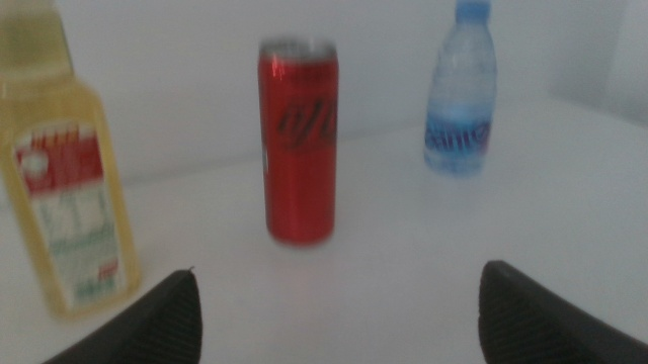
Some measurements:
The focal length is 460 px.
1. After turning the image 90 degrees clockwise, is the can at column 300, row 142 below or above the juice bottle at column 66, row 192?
Below.
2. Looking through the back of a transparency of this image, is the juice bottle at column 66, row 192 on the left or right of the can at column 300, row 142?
Right.
